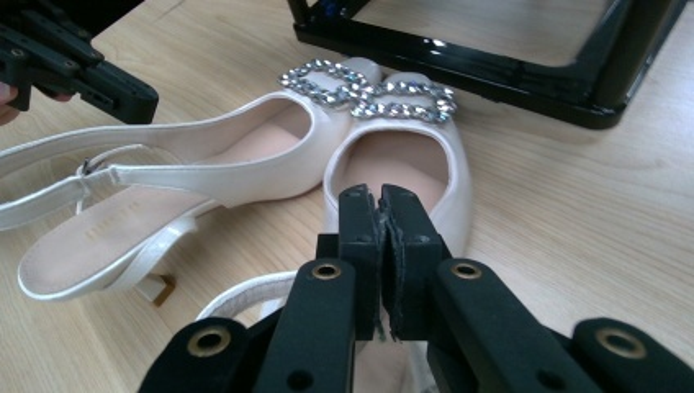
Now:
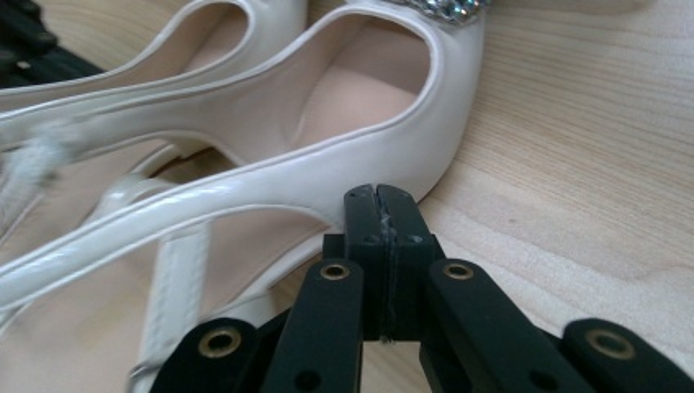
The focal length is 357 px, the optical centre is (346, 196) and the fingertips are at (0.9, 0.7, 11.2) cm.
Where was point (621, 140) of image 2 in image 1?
[579, 238]
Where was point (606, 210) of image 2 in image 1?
[569, 288]
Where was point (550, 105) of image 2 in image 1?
[531, 206]
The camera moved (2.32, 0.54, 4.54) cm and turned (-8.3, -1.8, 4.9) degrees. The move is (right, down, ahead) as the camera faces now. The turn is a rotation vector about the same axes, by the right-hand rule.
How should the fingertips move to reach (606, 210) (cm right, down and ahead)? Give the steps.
Match in image 1: (569, 288)
Lens distortion: small
Without the rotation = (569, 288) rotated by (8.3, 1.8, -4.9) degrees = (584, 216)
Disparity in x = 584 − 606 = -22 px
Pixels from centre = 584 − 346 = 238 px
Depth = (focal length × move right − pixels from centre × move ahead) / disparity = (357 × 2.32 − 238 × 4.54) / (-22) = (828.24 − 1080.52) / (-22) = -252.28 / (-22) = 11.5 cm
Right of the camera = (x − centre x) × depth / focal length = (606 − 346) × 11.5 / 357 = 8.4 cm
Down from the camera = (y − centre y) × depth / focal length = (210 − 196) × 11.5 / 357 = 0.5 cm
Offset = (right, down, depth) − fingertips = (8.4, 0.5, 11.5) − (0.9, 0.7, 11.2) = (7.5, -0.2, 0.3) cm
Would closing now pinch that exact spot? no
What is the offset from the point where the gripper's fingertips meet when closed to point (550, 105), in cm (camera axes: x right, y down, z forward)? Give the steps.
Match in image 1: (531, 206)
Lens distortion: small
Without the rotation = (531, 206) rotated by (8.3, 1.8, -4.9) degrees = (545, 137)
Disparity in y = 137 − 105 = 32 px
Pixels from centre = 137 − 196 = -59 px
Depth = (focal length × move down − pixels from centre × move ahead) / disparity = (357 × 0.54 − (-59) × 4.54) / 32 = (192.78 − (-267.86)) / 32 = 460.64 / 32 = 14.4 cm
Right of the camera = (x − centre x) × depth / focal length = (550 − 346) × 14.4 / 357 = 8.2 cm
Down from the camera = (y − centre y) × depth / focal length = (105 − 196) × 14.4 / 357 = -3.7 cm
Offset = (right, down, depth) − fingertips = (8.2, -3.7, 14.4) − (0.9, 0.7, 11.2) = (7.3, -4.4, 3.2) cm
Would closing now pinch that exact spot? no
